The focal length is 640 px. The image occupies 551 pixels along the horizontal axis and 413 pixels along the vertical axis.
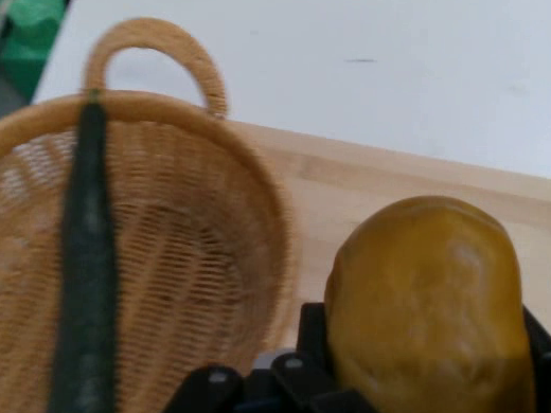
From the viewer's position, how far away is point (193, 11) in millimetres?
626

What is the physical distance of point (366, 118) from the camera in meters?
0.525

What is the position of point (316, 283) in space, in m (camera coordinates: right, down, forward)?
(0.028, 0.053, 0.439)

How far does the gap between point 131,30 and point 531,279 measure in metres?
0.307

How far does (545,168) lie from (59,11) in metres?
0.572

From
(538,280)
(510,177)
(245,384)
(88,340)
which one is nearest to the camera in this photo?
(245,384)

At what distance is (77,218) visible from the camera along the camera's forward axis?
39.1 cm

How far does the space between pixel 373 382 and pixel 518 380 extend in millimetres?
33

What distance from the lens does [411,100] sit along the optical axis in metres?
0.530

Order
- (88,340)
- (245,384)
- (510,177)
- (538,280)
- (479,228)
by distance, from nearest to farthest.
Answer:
(245,384)
(479,228)
(88,340)
(538,280)
(510,177)

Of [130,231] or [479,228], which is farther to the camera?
[130,231]

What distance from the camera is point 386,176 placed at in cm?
48.1

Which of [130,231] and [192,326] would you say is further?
[130,231]

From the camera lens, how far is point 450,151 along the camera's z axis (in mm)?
495

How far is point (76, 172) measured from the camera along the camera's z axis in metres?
0.411

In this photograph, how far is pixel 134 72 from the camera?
58.9 cm

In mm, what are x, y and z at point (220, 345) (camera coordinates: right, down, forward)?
(-35, 90, 413)

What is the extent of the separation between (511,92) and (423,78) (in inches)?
2.81

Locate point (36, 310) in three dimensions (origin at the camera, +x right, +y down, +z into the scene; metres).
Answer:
(-0.163, 0.072, 0.444)

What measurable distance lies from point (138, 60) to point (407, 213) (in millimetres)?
480

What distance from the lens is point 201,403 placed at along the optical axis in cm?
12.2

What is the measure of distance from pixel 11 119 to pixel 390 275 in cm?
36.8

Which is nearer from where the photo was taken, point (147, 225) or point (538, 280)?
point (538, 280)
